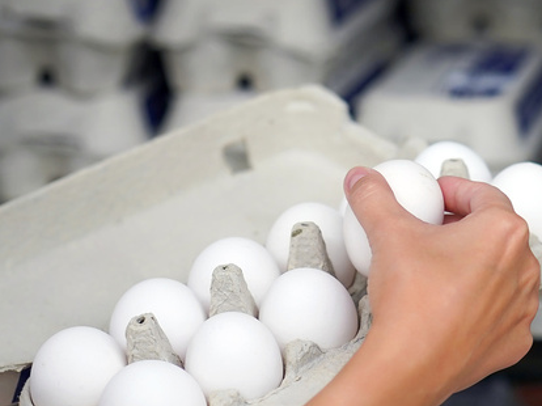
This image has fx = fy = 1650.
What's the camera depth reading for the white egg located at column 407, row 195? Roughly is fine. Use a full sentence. The camera sees the white egg located at column 407, row 195 at a depth of 709 mm.
